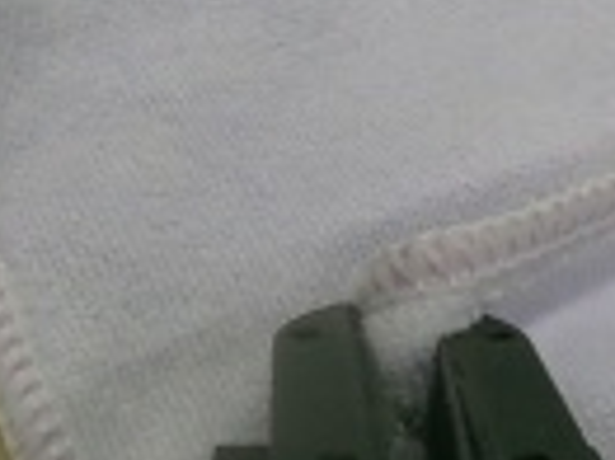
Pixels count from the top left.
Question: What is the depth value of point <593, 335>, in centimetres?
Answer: 11.4 cm.

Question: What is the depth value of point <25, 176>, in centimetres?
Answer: 10.8 cm.

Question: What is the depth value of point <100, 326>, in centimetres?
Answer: 9.7 cm.

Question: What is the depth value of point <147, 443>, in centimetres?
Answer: 9.3 cm.

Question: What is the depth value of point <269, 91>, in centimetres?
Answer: 12.7 cm.

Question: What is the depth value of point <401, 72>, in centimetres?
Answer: 13.8 cm.

